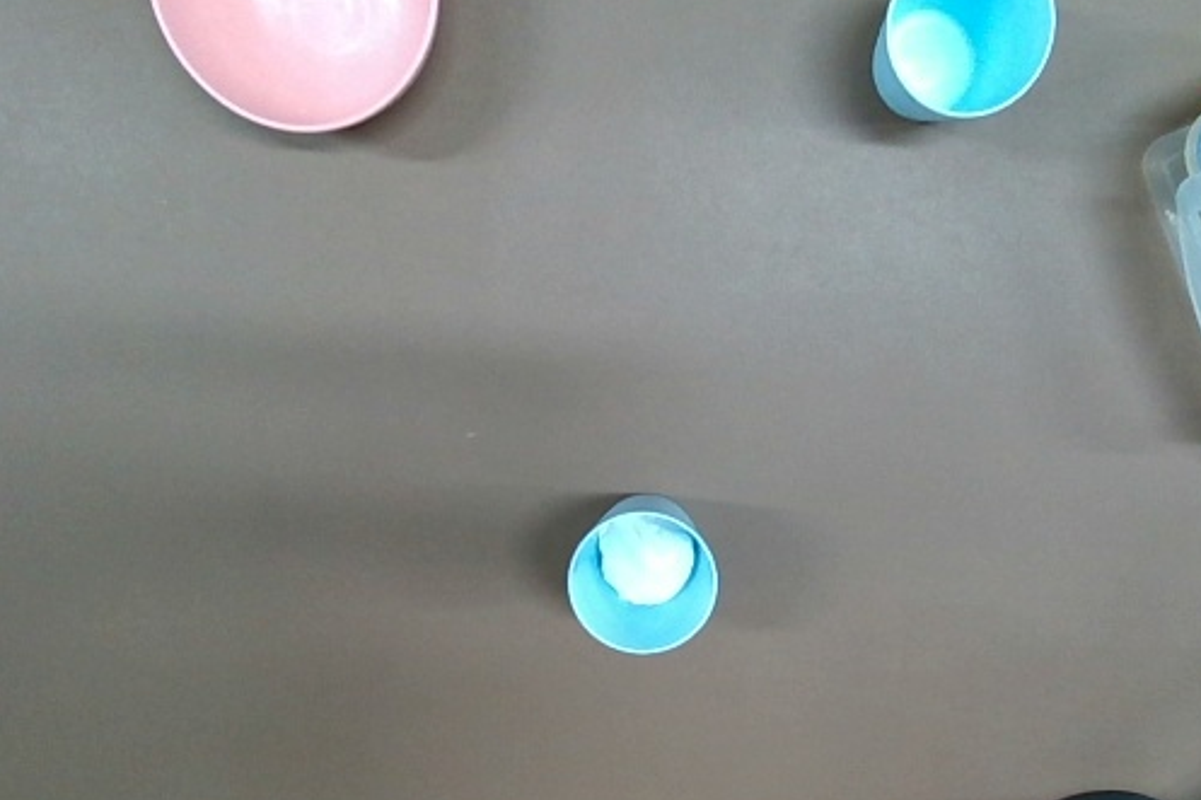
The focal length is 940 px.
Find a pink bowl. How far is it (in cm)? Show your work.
Location: (291, 15)
Edges: (160, 27), (436, 27)
Span in the image = 436 - 160 = 276 px
Real span ≈ 12.8 cm
Depth = focal length × real span / span in the image = 940 × 12.8 / 276 = 43.6 cm
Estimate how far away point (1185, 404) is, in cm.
53.7
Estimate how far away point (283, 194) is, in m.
0.50
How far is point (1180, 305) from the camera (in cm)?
52.3
